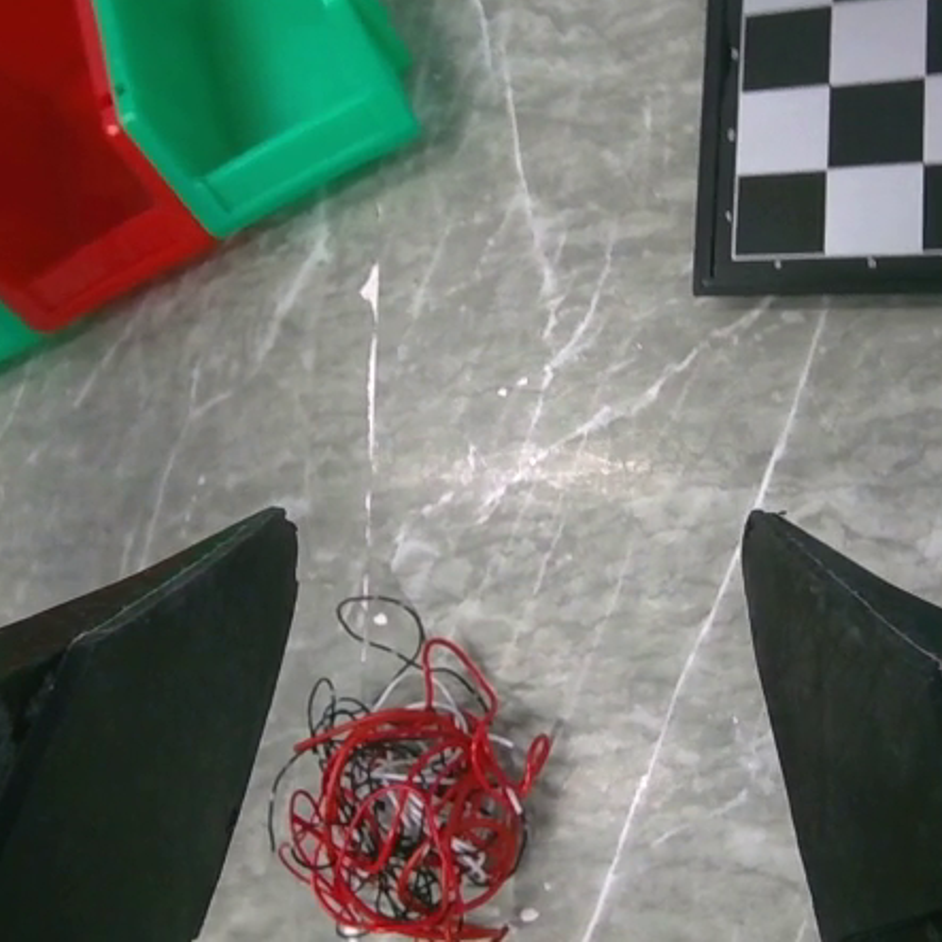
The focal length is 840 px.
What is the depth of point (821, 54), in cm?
33.8
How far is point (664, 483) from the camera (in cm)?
35.9
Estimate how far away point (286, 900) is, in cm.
39.1
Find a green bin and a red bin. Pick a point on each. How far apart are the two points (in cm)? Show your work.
Green bin: pixel (249, 43), depth ≈ 46.0 cm
Red bin: pixel (66, 220), depth ≈ 48.0 cm
Gap in the image plane ≈ 14.7 cm
Depth gap = 48.0 - 46.0 = 2.0 cm
Straight-line distance = √(gap in the image plane² + depth gap²) = √(14.7² + 2.0²) = 14.8 cm
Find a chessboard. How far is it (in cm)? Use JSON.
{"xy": [906, 96], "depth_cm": 32.5}
